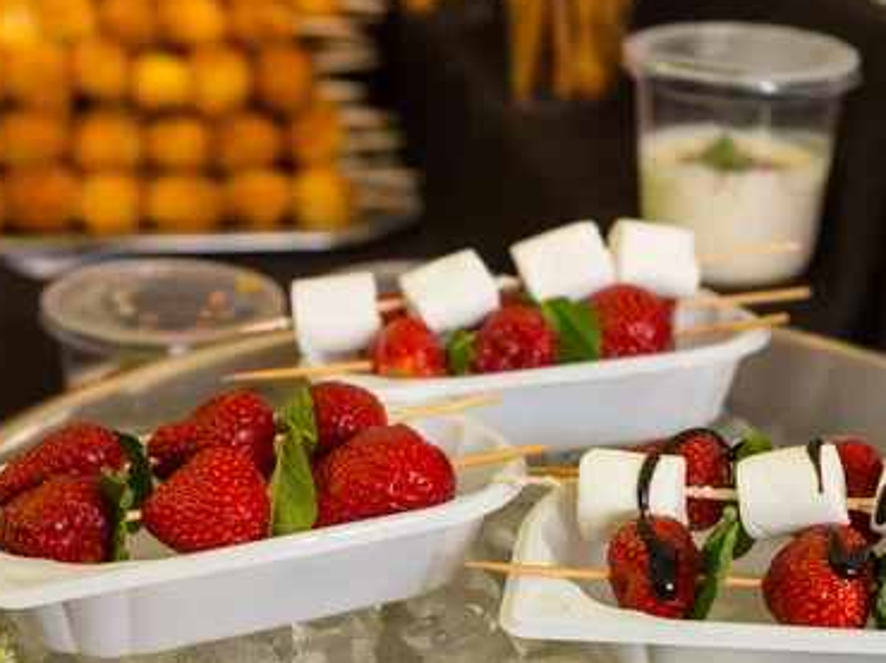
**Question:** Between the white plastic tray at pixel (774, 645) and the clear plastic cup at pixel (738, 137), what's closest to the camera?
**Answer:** the white plastic tray

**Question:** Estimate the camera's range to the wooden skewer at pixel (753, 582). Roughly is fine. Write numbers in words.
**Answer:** sixty-two centimetres

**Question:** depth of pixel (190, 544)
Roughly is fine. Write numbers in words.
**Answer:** sixty-one centimetres

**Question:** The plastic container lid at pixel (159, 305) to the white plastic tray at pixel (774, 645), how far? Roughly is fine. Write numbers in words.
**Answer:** forty-seven centimetres

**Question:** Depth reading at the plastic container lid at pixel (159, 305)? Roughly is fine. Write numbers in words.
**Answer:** ninety-seven centimetres

